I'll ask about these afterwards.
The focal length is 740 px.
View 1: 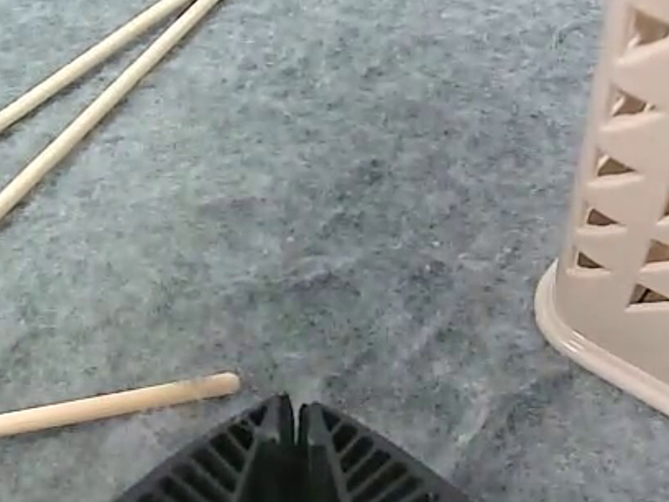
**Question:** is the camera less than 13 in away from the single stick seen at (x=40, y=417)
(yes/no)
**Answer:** yes

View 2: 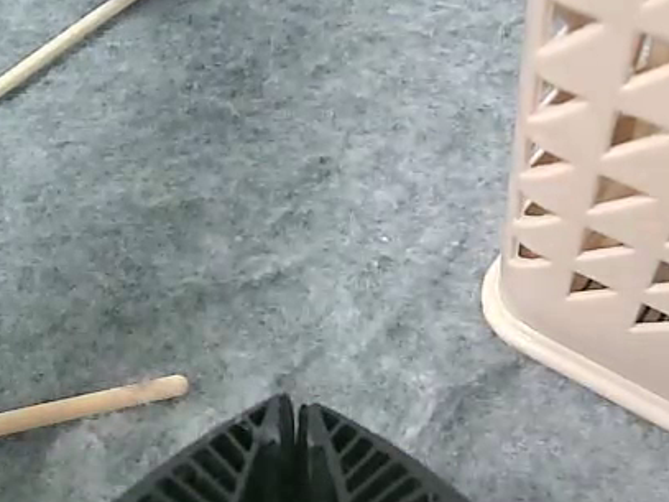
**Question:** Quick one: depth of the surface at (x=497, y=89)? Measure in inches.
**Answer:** 9.7

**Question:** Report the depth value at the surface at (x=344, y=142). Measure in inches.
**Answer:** 9.4

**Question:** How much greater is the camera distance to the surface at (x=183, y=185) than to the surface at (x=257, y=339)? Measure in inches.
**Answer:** 1.4

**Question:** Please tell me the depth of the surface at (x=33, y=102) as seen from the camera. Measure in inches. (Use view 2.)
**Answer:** 10.4

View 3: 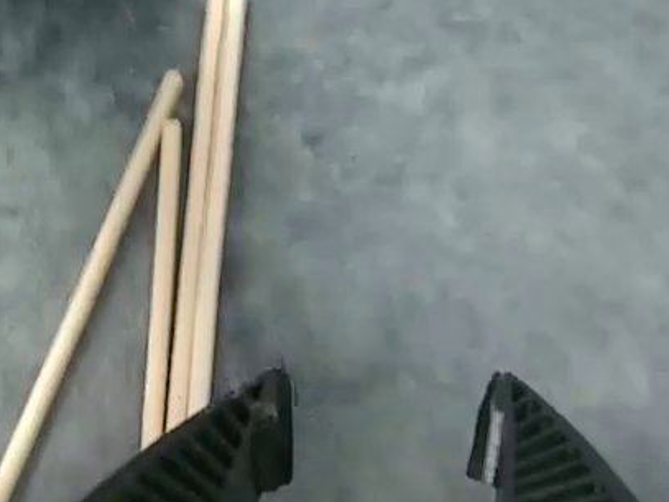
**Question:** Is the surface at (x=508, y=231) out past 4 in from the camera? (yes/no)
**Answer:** yes

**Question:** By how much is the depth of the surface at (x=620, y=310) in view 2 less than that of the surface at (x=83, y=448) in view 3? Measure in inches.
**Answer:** 1.9

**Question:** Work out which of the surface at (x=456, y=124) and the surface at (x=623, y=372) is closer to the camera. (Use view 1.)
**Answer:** surface at (x=623, y=372)

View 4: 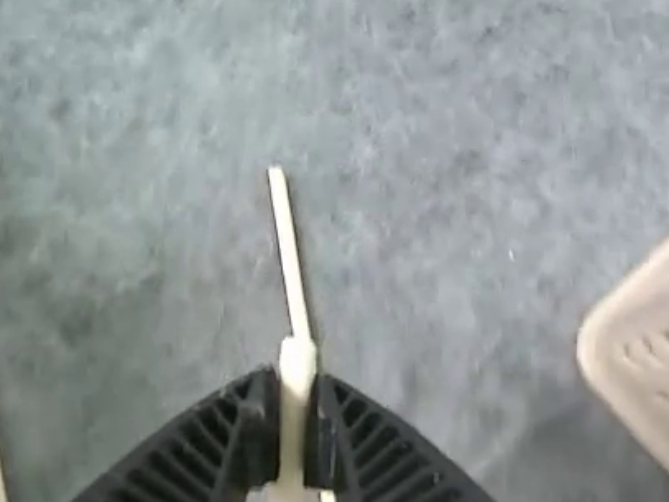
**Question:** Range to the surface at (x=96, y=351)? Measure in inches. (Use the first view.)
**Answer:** 8.1

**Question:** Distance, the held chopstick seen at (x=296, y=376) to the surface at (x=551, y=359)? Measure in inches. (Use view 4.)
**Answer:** 5.5

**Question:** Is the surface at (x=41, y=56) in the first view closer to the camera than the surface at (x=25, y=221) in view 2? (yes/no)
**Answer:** no

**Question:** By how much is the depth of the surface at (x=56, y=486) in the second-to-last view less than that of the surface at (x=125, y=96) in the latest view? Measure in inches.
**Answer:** 2.7

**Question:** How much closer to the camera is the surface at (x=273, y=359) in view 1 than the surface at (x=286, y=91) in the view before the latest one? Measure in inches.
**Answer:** 2.0

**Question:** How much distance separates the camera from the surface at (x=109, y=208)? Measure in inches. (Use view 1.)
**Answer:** 9.3

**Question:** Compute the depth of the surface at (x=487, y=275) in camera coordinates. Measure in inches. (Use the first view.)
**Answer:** 8.1

